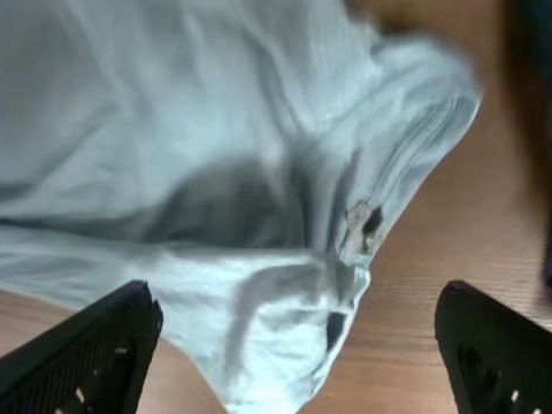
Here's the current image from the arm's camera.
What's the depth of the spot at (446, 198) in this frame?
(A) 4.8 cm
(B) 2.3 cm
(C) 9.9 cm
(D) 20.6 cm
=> (D) 20.6 cm
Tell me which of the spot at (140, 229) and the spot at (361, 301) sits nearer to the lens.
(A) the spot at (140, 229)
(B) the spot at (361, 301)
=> (B) the spot at (361, 301)
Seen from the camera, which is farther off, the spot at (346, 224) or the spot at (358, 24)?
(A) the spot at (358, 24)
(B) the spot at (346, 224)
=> (B) the spot at (346, 224)
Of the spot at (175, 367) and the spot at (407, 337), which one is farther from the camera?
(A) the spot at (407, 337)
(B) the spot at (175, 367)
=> (B) the spot at (175, 367)
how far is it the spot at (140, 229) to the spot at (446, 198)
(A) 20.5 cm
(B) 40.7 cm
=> (A) 20.5 cm
